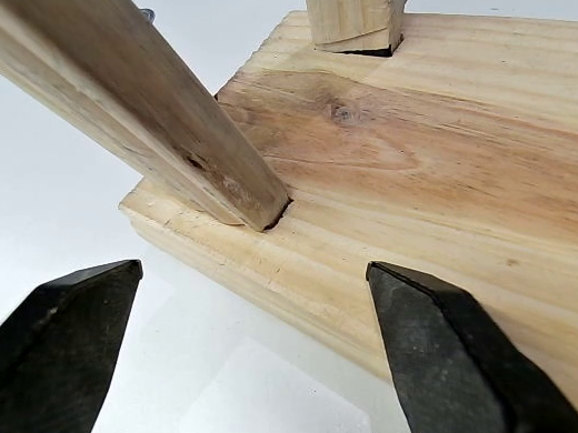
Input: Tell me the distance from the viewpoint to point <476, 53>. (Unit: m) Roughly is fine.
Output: roughly 0.16 m
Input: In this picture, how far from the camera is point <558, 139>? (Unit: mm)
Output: roughly 124 mm
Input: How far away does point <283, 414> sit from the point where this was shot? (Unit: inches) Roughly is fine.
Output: roughly 4 in
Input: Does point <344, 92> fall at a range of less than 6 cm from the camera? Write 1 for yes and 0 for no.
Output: 0
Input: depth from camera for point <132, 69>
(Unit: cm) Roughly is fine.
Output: roughly 8 cm
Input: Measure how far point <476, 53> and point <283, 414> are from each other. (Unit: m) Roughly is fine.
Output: roughly 0.17 m
